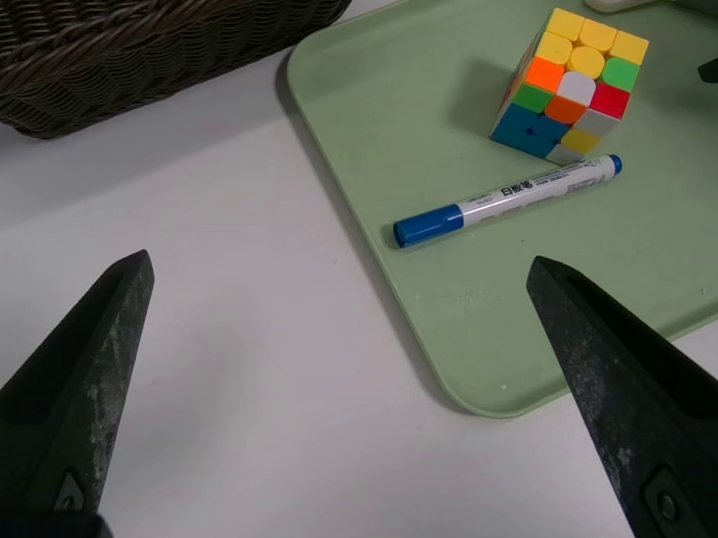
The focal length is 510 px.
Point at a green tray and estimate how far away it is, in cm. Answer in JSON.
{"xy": [682, 236], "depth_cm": 30.3}
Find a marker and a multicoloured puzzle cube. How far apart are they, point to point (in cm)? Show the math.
Marker: pixel (595, 171), depth ~ 29.8 cm
Multicoloured puzzle cube: pixel (563, 107), depth ~ 27.2 cm
Gap in the image plane ~ 4.3 cm
Depth gap = 29.8 - 27.2 = 2.6 cm
Total distance = sqrt(gap in the image plane**2 + depth gap**2) = sqrt(4.3**2 + 2.6**2) = 5.0 cm
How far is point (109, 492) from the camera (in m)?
0.27
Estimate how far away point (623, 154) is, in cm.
31.8
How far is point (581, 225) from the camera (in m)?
0.31
